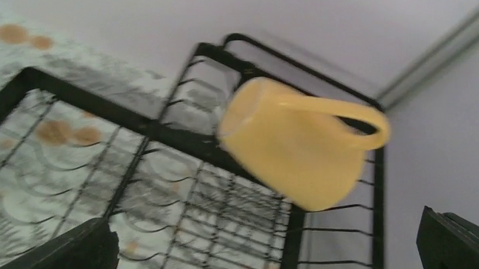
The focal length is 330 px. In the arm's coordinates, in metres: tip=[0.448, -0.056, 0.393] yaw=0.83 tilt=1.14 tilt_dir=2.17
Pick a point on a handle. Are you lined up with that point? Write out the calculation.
Handle: pixel (328, 106)
Spot straight below the gripper: below the image
Error right in the image ≈ 0.072 m
Error up in the image ≈ 0.117 m
Image right, in the arm's axes = (cos(yaw), sin(yaw)) = (cos(0.83), sin(0.83)) = (0.675, 0.738)
Image up, in the arm's axes = (-sin(yaw), cos(yaw)) = (-0.738, 0.675)
Move = error right × image right + error up × image up = 0.072 × (0.675, 0.738) + 0.117 × (-0.738, 0.675) = (-0.038, 0.132) m
Target = tip + move = (0.448, -0.056) + (-0.038, 0.132) = (0.410, 0.076) m
Length of the move = √((-0.038)² + 0.132²) = 0.137 m
Lined up (within 0.02 m)? 0.137 ≥ 0.02, so no
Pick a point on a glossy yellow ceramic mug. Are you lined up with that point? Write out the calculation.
Glossy yellow ceramic mug: pixel (283, 136)
Spot straight below the gripper: below the image
Error right in the image ≈ 0.051 m
Error up in the image ≈ 0.102 m
Image right, in the arm's axes = (cos(yaw), sin(yaw)) = (cos(0.83), sin(0.83)) = (0.675, 0.738)
Image up, in the arm's axes = (-sin(yaw), cos(yaw)) = (-0.738, 0.675)
Move = error right × image right + error up × image up = 0.051 × (0.675, 0.738) + 0.102 × (-0.738, 0.675) = (-0.041, 0.106) m
Target = tip + move = (0.448, -0.056) + (-0.041, 0.106) = (0.407, 0.050) m
Length of the move = √((-0.041)² + 0.106²) = 0.114 m
Lined up (within 0.02 m)? 0.114 ≥ 0.02, so no
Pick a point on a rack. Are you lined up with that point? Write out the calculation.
Rack: pixel (242, 239)
Spot straight below the gripper: below the image
Error right in the image ≈ 0.125 m
Error up in the image ≈ 0.112 m
Image right, in the arm's axes = (cos(yaw), sin(yaw)) = (cos(0.83), sin(0.83)) = (0.675, 0.738)
Image up, in the arm's axes = (-sin(yaw), cos(yaw)) = (-0.738, 0.675)
Move = error right × image right + error up × image up = 0.125 × (0.675, 0.738) + 0.112 × (-0.738, 0.675) = (0.002, 0.168) m
Target = tip + move = (0.448, -0.056) + (0.002, 0.168) = (0.450, 0.112) m
Length of the move = √(0.002² + 0.168²) = 0.168 m
Lined up (within 0.02 m)? 0.168 ≥ 0.02, so no
